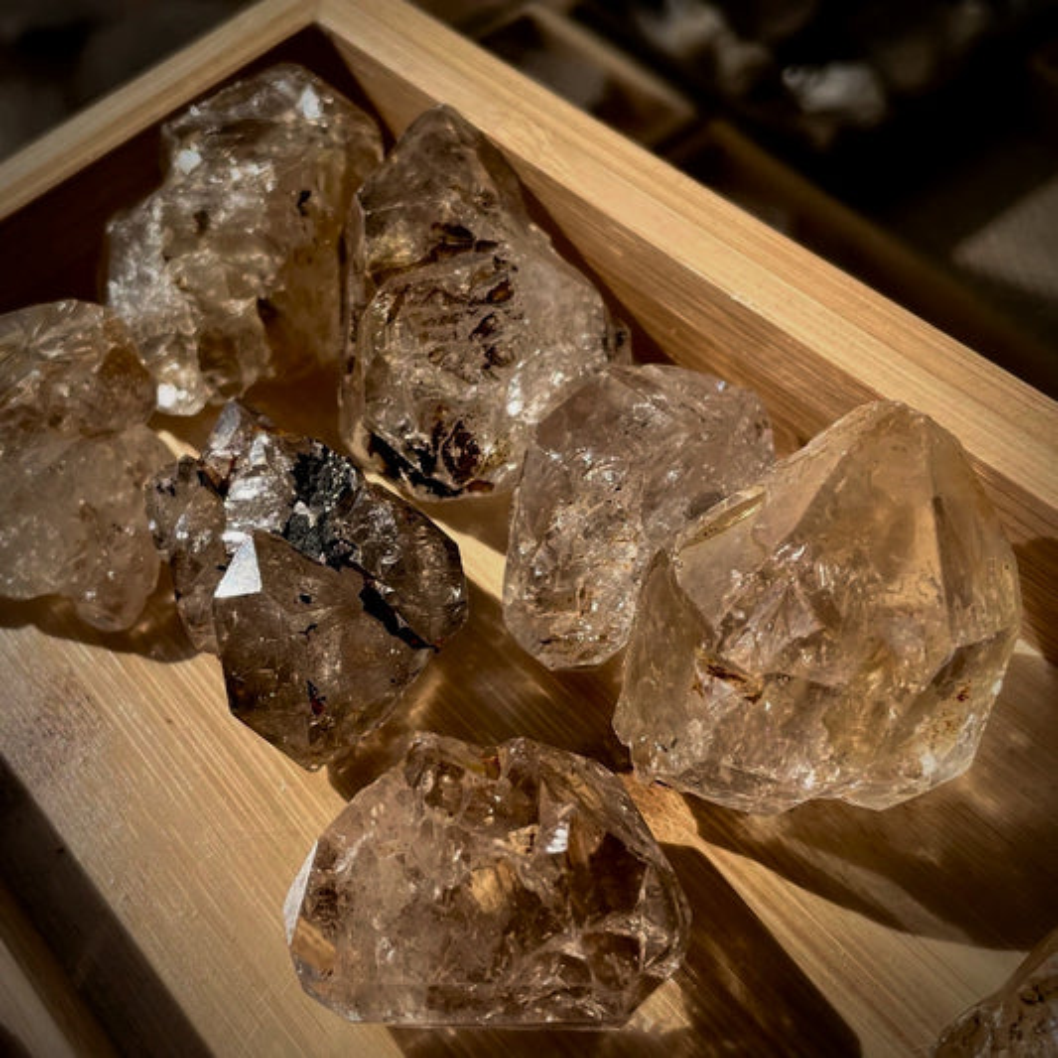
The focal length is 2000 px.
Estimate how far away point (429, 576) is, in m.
0.230
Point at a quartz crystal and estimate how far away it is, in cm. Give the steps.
Position in the image: (828, 628)
Edge pixels: (669, 783), (975, 481)
Size in pixels = sqrt((975 - 669)^2 + (783 - 481)^2) = 430 px
Real size: about 4.6 cm
Depth = focal length * real size / size in pixels = 2000 * 4.6 / 430 = 21.4 cm
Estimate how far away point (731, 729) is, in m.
0.215
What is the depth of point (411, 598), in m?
0.229
